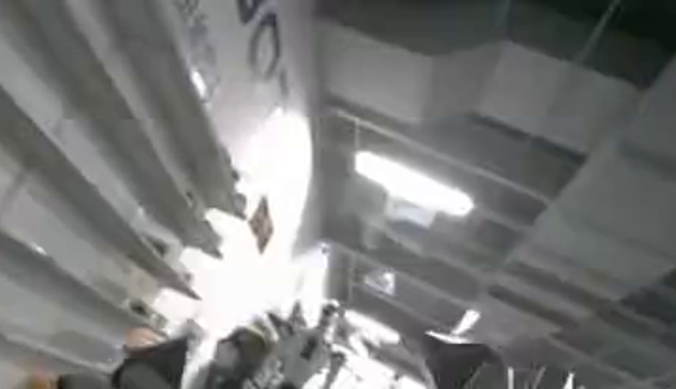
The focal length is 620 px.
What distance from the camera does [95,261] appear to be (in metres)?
3.134

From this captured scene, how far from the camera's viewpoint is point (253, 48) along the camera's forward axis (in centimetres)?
411.4

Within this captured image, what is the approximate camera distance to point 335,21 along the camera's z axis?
5.100 m

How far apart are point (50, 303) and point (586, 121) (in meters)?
4.153

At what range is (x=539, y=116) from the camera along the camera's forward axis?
5306mm

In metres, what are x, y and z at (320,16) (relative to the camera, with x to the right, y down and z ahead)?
(-0.162, -1.477, 5.136)

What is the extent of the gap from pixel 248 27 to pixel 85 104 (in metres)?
1.723

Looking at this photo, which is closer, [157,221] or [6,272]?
[6,272]

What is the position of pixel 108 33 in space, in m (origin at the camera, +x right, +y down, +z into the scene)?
(-0.914, -0.641, 2.372)

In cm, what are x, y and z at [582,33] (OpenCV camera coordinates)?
(175.0, -116.4, 463.2)

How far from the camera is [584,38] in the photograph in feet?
15.133

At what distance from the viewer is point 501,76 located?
5.121 metres

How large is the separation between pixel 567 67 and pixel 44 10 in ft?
12.514

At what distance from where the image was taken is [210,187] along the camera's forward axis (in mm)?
4081

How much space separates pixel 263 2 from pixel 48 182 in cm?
206.6

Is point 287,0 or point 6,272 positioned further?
point 287,0

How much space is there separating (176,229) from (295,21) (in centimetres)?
185.6

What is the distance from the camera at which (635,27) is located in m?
4.411

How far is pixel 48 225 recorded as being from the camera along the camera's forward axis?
102.26 inches

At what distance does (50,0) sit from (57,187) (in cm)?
95.3
